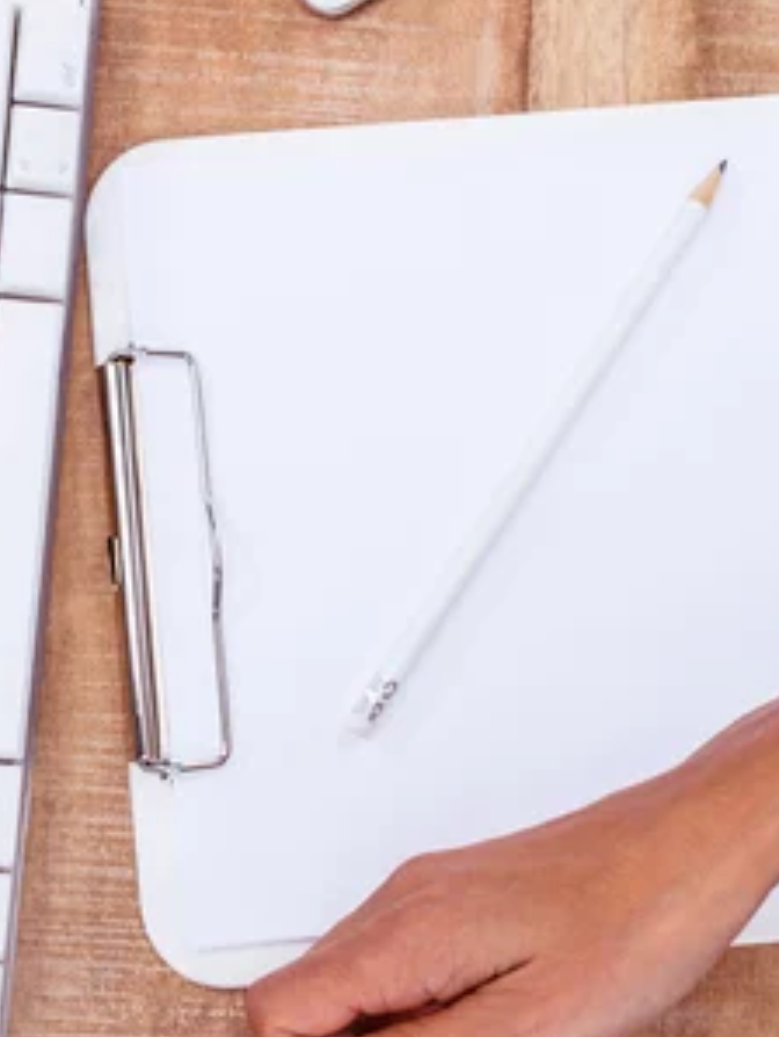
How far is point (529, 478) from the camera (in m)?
0.695
